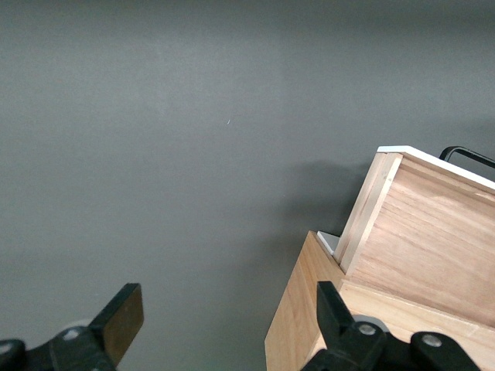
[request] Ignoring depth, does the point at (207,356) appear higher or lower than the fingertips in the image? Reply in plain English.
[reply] The point at (207,356) is lower in the image.
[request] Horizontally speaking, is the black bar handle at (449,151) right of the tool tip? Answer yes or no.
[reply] Yes.
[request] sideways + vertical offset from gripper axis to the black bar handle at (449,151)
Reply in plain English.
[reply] The alignment correction needed for the black bar handle at (449,151) in the end effector's frame is 11 inches to the right and 4 inches up.
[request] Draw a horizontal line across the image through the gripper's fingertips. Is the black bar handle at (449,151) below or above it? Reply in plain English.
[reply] The black bar handle at (449,151) appears above the gripper's fingertips in the image.
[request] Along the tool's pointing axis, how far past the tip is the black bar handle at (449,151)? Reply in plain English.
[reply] The approach depth from the fingertips to the black bar handle at (449,151) is about 10 inches.
